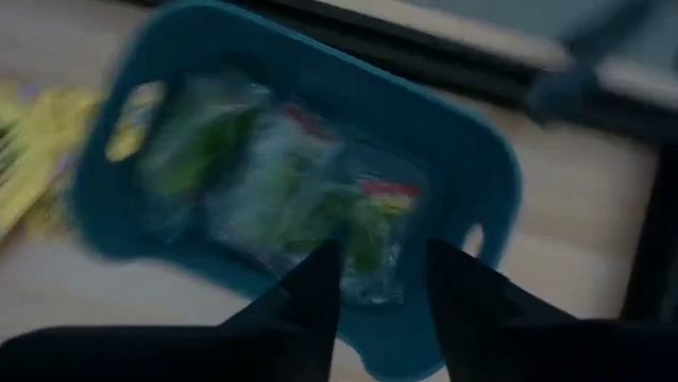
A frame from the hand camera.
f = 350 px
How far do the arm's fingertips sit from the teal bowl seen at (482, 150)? roughly 6.3cm
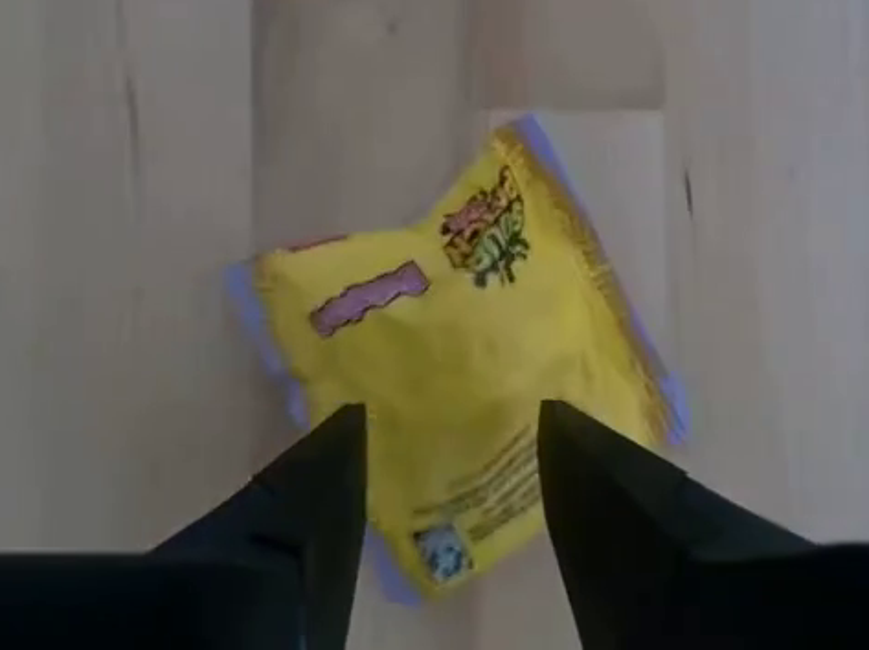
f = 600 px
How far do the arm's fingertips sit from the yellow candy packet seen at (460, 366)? roughly 1.2cm
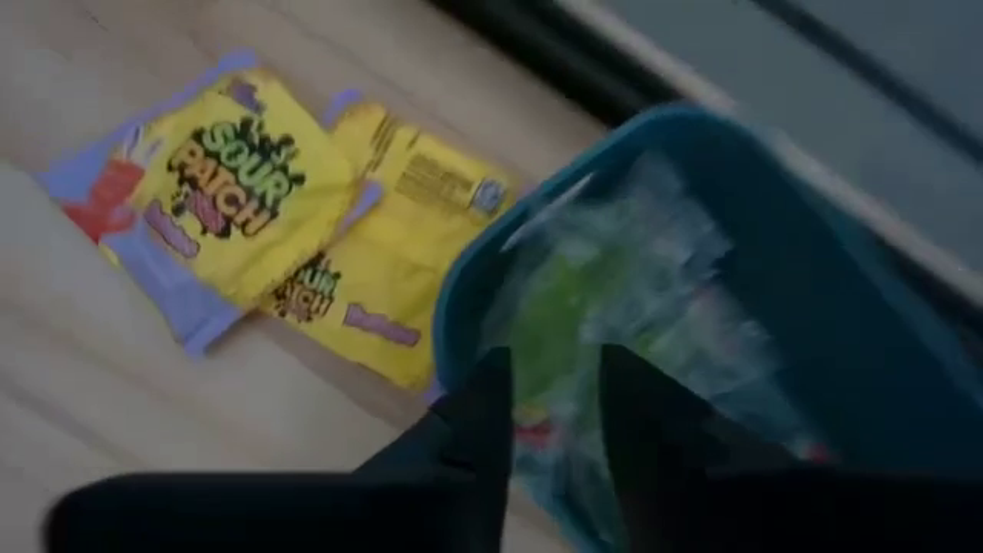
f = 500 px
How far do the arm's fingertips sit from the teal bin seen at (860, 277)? roughly 9.0cm
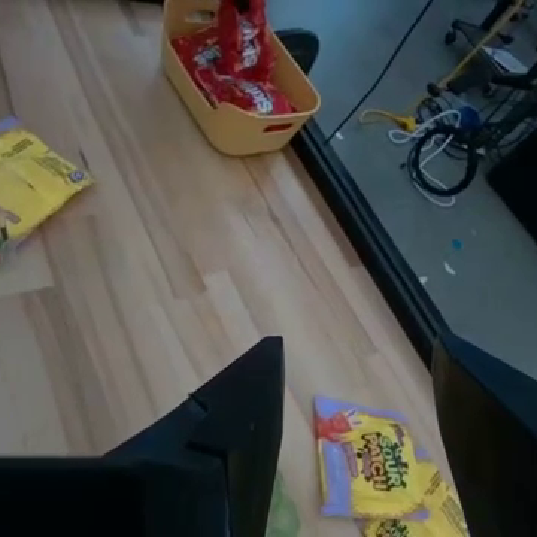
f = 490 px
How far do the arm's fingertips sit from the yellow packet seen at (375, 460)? roughly 25.3cm
